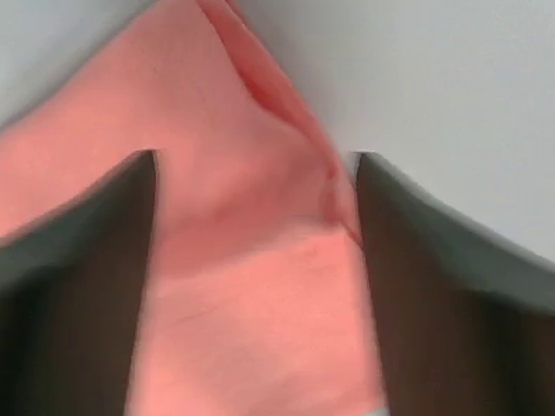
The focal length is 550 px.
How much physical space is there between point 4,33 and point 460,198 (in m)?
0.197

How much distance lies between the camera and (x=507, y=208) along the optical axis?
0.226 meters

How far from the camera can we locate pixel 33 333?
0.069 m

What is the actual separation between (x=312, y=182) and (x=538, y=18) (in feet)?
0.341

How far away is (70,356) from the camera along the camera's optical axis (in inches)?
3.19

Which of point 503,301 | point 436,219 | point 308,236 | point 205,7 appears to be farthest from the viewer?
point 308,236

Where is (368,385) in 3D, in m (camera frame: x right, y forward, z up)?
(0.046, 0.275, -0.089)

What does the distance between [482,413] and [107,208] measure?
7.3 cm

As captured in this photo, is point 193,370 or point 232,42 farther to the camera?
point 193,370

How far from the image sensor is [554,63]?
0.198 meters

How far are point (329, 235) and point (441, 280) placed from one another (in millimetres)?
146

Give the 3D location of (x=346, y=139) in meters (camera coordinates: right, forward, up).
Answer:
(0.028, 0.214, 0.028)

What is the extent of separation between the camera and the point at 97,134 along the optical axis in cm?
21.3

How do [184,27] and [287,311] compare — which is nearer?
[184,27]

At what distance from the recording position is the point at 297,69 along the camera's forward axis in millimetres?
201

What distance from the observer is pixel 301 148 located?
214 mm

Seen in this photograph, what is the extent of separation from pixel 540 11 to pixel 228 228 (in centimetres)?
14.7

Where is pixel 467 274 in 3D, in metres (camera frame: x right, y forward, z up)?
(0.028, 0.080, -0.010)

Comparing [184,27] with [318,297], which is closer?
[184,27]

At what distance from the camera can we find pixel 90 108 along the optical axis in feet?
0.681

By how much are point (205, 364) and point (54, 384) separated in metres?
0.203

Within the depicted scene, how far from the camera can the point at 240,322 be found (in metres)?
0.257

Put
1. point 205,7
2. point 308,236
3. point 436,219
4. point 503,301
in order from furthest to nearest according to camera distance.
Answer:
point 308,236, point 205,7, point 436,219, point 503,301
